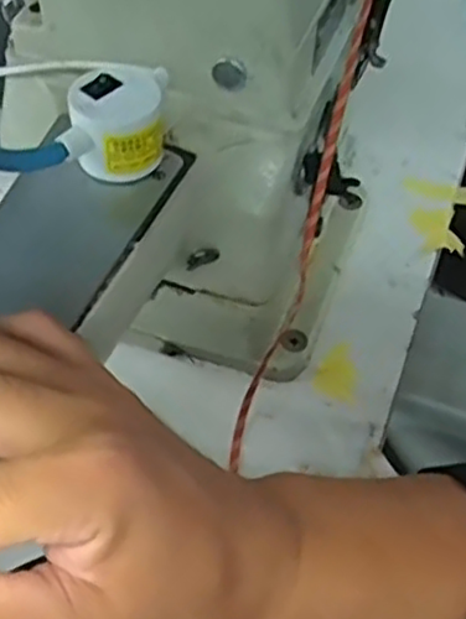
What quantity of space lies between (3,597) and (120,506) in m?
0.04

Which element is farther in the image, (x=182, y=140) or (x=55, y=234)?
(x=182, y=140)

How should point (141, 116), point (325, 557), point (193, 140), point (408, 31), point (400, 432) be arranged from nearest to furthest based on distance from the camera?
point (325, 557)
point (141, 116)
point (193, 140)
point (408, 31)
point (400, 432)

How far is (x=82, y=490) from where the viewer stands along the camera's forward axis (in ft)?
0.70

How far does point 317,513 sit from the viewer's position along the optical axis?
0.27 meters

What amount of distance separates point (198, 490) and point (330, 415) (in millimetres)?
188

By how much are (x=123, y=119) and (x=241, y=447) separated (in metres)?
0.18

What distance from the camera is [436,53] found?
0.64 m

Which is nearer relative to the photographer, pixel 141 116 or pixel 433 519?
pixel 433 519

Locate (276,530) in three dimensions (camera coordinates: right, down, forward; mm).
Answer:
(14, 71, 259)

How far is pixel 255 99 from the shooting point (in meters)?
0.35

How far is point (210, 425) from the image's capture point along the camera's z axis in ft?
1.36

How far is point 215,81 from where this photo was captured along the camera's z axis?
347mm

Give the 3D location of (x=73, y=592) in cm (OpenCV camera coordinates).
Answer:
(-4.4, 7.8, 22.0)

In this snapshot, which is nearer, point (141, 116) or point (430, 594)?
point (430, 594)

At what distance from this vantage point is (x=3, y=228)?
31.6 centimetres

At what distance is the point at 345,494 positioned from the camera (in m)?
0.29

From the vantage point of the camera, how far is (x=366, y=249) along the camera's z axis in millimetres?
515

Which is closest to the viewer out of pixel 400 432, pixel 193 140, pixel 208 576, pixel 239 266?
pixel 208 576

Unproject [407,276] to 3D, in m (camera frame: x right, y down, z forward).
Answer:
(0.109, -0.020, 0.509)

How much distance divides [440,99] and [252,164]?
307 millimetres

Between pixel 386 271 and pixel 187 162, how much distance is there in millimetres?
206
